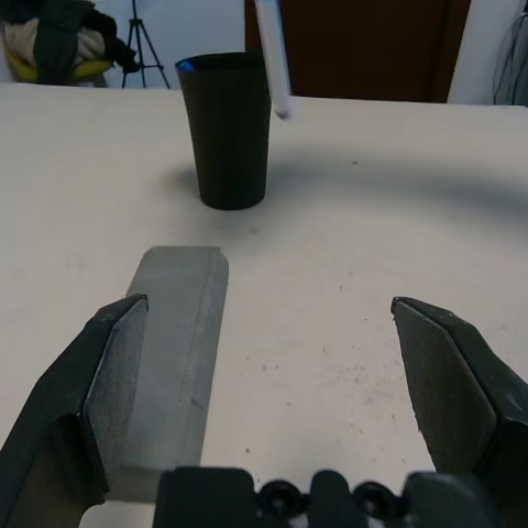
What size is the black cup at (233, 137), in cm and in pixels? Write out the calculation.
True size ~ 13.2 cm
Edges: (218, 54), (246, 207)
Size in pixels = sqrt((246 - 218)**2 + (207 - 54)**2) = 156 px
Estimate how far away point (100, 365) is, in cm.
8.5
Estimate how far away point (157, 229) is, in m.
0.355
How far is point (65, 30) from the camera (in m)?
1.420
